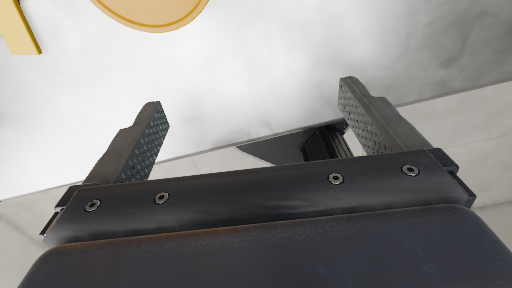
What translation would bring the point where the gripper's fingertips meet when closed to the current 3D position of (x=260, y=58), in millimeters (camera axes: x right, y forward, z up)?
(9, 141, 76)

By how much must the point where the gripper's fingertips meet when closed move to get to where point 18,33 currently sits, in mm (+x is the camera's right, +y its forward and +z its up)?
(-248, 106, 91)

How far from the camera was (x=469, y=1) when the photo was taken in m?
0.275

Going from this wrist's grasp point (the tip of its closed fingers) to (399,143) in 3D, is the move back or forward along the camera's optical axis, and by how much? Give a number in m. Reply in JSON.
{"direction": "back", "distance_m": 0.062}

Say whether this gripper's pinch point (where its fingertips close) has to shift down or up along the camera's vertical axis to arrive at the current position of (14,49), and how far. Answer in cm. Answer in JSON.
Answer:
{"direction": "up", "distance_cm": 7.7}

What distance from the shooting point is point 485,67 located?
1.057 ft

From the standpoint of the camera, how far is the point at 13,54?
0.920 ft

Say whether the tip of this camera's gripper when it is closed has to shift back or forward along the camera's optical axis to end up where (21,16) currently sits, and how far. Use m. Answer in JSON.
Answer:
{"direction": "forward", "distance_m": 0.098}

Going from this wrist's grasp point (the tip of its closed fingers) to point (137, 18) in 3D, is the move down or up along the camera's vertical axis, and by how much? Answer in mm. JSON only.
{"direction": "up", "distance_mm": 87}

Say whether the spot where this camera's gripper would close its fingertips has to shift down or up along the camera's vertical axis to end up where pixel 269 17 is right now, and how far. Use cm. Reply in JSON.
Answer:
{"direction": "up", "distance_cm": 11.2}

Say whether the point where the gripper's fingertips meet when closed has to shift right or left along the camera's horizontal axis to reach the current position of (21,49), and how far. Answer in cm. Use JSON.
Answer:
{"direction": "left", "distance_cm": 25.4}

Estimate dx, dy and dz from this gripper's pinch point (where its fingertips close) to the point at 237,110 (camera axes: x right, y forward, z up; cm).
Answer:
(-2.2, 18.3, 2.0)

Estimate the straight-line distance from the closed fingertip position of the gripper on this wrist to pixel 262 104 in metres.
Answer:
0.181

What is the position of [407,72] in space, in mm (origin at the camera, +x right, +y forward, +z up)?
(193, 322, 91)

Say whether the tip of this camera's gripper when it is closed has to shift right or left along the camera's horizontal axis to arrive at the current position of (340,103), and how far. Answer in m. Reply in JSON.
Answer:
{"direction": "right", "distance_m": 0.056}

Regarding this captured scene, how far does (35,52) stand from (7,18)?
36 mm

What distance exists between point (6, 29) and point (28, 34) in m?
0.020

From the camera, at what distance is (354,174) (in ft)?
0.236

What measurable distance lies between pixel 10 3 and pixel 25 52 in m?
0.049

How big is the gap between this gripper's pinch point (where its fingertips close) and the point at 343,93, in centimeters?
5.7
